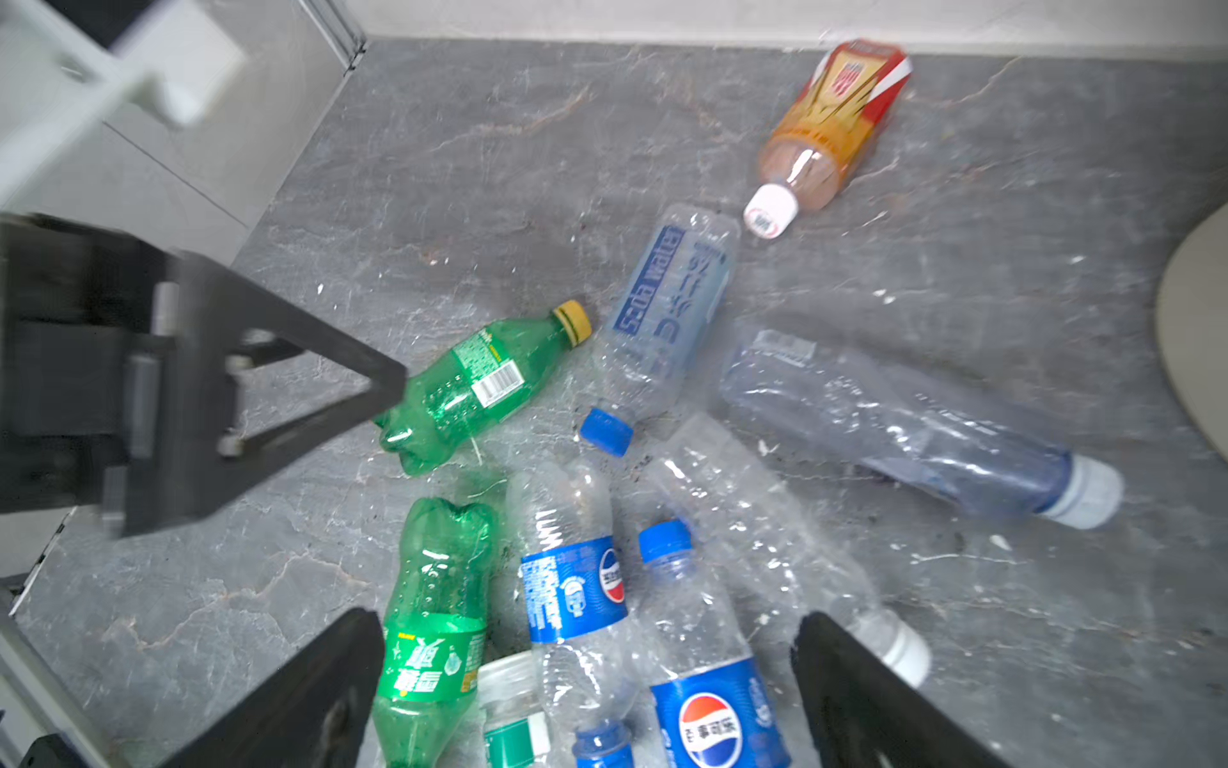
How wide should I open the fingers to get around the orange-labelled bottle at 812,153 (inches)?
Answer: Probably around 2.2 inches.
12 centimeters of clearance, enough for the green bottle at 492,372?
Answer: Yes
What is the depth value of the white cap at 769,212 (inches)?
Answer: Maybe 11.4 inches.
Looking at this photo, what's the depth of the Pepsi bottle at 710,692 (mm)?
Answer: Depth: 199 millimeters.
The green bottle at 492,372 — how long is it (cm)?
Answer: Probably 16.0 centimeters.
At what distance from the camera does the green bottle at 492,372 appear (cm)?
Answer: 28.4 centimeters, roughly.
